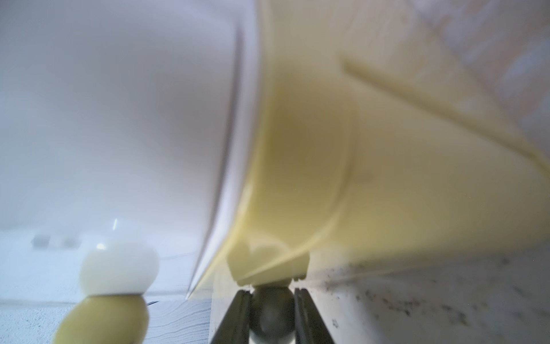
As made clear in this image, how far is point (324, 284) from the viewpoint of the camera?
4.21 inches

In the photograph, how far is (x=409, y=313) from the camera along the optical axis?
0.067 m

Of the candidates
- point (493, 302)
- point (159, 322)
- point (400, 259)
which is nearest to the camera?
point (493, 302)

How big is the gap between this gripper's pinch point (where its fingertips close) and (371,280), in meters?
0.046

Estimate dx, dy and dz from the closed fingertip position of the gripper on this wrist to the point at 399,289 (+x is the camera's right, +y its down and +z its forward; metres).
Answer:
(0.047, -0.014, -0.023)

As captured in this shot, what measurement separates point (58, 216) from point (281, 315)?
0.080 m

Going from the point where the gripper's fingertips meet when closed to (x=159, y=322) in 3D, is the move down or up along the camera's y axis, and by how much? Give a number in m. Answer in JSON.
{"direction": "down", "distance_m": 0.320}

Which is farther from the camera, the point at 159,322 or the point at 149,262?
the point at 159,322

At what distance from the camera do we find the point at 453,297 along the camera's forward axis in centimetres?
5.7

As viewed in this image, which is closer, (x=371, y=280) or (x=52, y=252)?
(x=52, y=252)

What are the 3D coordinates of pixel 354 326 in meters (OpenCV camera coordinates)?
(0.038, 0.061, 0.088)

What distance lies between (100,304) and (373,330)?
0.103 metres

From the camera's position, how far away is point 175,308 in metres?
0.571

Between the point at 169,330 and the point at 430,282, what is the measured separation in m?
0.693

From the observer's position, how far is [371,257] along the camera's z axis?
0.081 metres

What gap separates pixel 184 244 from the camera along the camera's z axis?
7.0 cm

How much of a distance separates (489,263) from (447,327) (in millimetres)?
22

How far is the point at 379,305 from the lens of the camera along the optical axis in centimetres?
7.8

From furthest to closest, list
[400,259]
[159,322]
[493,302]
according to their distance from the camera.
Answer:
[159,322]
[400,259]
[493,302]

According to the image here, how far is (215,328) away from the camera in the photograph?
17.76 inches

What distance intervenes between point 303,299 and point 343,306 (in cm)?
2.7

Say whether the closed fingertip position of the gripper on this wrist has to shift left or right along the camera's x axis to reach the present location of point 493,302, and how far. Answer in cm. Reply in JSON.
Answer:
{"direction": "right", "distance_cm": 5.7}

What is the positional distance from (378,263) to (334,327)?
46 mm

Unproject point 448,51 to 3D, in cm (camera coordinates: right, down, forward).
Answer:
(5.8, -4.1, 6.3)

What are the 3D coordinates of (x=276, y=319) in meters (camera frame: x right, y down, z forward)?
(0.002, 0.052, 0.079)

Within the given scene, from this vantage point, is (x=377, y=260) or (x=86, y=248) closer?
(x=86, y=248)

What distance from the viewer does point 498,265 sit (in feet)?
0.164
